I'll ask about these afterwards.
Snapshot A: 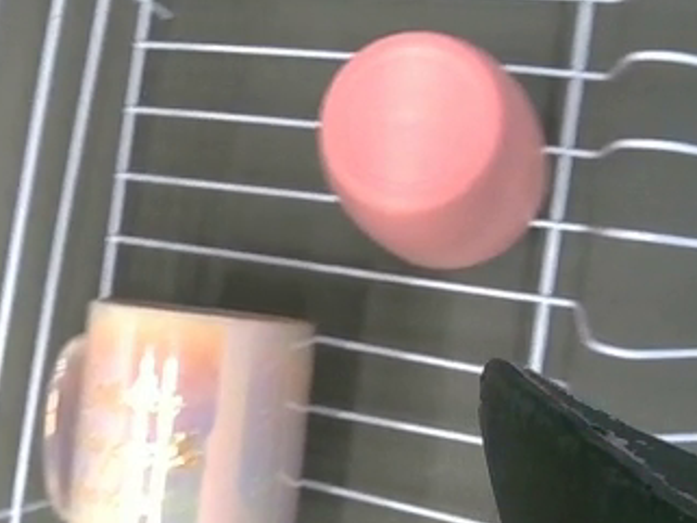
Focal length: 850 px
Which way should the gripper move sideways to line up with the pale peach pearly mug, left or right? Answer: Left
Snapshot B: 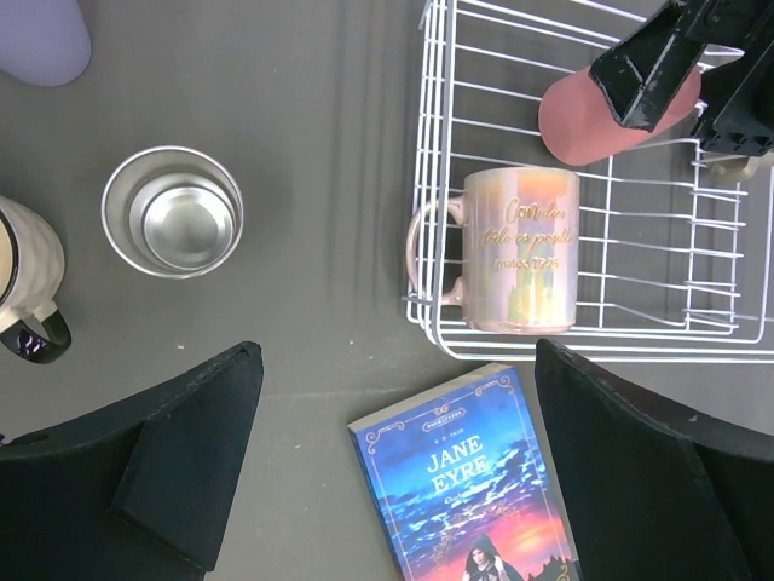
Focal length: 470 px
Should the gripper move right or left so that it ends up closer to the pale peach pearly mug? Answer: Right
